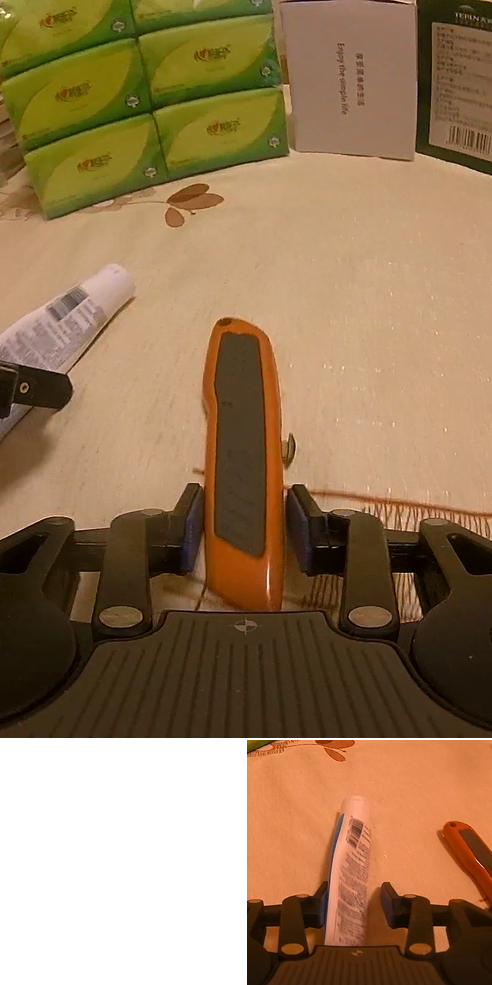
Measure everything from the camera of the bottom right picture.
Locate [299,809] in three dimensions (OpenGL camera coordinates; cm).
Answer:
(-7.0, 5.2, -20.5)

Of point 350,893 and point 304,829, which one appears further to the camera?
point 304,829

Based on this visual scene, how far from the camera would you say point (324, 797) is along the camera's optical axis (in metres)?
0.216

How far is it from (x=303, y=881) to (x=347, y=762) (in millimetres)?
163

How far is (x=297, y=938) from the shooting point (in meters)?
0.071

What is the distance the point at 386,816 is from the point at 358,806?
0.042 m

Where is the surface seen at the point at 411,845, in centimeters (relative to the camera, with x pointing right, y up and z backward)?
(3.9, 1.6, -20.2)

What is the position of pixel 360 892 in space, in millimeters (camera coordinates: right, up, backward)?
(-6, -21, -146)

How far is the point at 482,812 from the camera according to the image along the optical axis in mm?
240

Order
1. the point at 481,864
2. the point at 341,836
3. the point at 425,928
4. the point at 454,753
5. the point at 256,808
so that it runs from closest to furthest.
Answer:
1. the point at 425,928
2. the point at 341,836
3. the point at 481,864
4. the point at 256,808
5. the point at 454,753

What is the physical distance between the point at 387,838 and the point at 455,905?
11.8 centimetres

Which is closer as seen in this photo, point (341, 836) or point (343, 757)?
point (341, 836)

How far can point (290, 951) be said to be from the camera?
2.48 inches

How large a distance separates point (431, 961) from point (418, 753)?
0.294 m

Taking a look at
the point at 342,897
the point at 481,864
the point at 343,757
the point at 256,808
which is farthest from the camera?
the point at 343,757

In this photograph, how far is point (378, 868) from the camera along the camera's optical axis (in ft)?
0.607

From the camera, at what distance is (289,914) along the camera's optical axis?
0.087 m

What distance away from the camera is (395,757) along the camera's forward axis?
268mm

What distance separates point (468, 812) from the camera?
23.5 centimetres

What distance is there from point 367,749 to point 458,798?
140 mm

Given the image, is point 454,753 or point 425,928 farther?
point 454,753

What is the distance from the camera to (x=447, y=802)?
238mm

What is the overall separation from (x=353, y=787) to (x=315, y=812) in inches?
2.15
